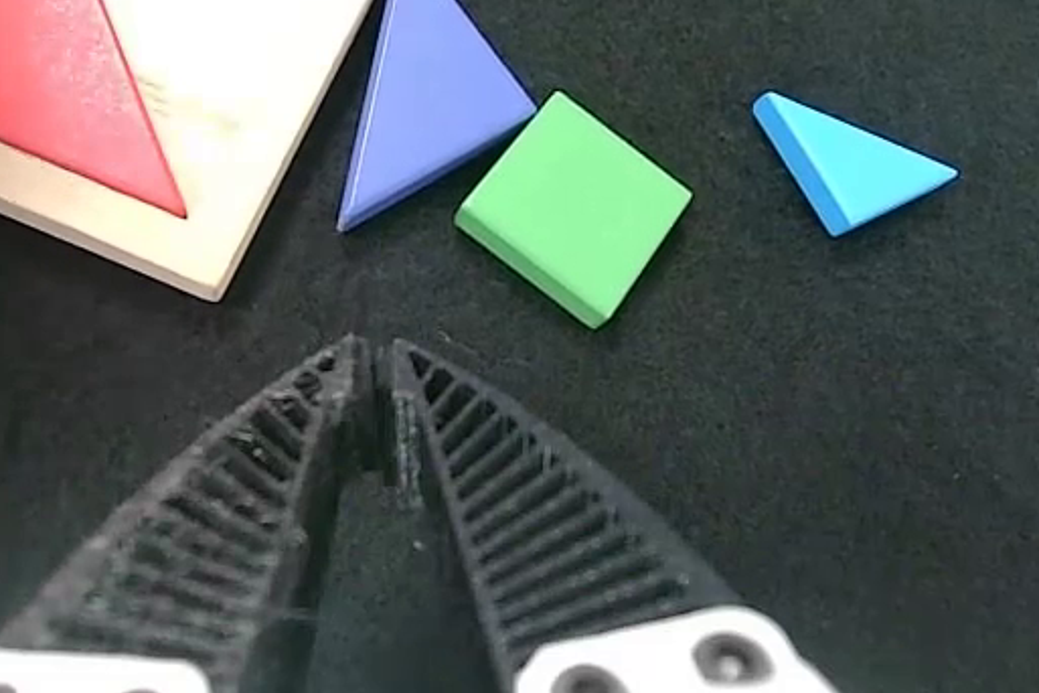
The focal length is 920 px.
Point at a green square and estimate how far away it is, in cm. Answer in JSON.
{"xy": [578, 205], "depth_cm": 17.9}
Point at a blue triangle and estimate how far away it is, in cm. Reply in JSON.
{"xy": [843, 163], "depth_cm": 19.9}
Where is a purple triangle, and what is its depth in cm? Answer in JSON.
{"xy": [422, 90], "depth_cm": 18.2}
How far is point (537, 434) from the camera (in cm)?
11.4
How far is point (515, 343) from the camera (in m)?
0.176
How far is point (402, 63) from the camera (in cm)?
18.3
